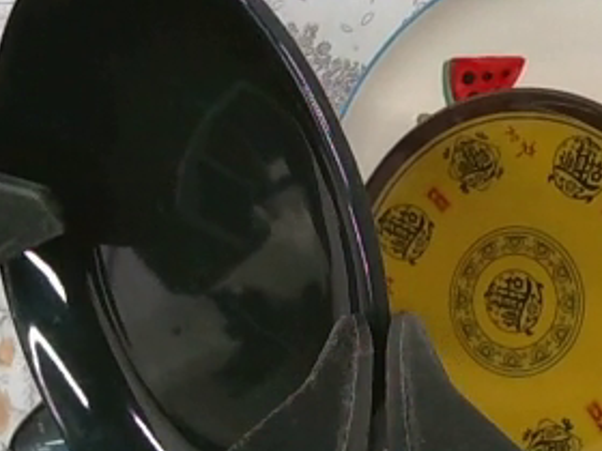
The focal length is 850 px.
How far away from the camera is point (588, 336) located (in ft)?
0.937

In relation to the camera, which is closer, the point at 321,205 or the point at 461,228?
the point at 321,205

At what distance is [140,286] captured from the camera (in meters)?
0.226

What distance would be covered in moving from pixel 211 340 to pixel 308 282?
42 millimetres

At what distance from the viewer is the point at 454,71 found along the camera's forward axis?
0.334 m

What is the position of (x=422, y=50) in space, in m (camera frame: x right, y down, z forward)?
(0.049, -0.071, 0.339)

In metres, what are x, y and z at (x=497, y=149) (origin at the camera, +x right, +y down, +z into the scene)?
(0.074, -0.029, 0.312)

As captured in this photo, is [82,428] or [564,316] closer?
[82,428]

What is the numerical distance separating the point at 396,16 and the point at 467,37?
60 millimetres

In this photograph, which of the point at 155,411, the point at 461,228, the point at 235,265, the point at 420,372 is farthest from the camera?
the point at 461,228

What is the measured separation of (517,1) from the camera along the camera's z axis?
0.313 meters

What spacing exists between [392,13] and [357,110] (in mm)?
59

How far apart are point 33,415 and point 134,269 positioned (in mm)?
280

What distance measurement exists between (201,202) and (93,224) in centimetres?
4.6

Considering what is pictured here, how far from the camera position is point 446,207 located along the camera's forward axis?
0.327 meters

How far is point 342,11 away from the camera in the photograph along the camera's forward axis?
401mm

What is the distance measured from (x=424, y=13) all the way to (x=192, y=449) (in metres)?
0.196

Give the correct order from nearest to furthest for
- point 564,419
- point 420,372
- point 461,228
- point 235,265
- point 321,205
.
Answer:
point 420,372, point 321,205, point 235,265, point 564,419, point 461,228

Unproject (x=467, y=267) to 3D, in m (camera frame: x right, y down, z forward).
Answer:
(0.064, 0.016, 0.319)

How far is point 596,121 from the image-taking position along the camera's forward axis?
0.280 metres

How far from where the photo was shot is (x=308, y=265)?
175mm

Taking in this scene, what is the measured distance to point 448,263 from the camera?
1.066 ft

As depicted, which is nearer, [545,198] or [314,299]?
[314,299]
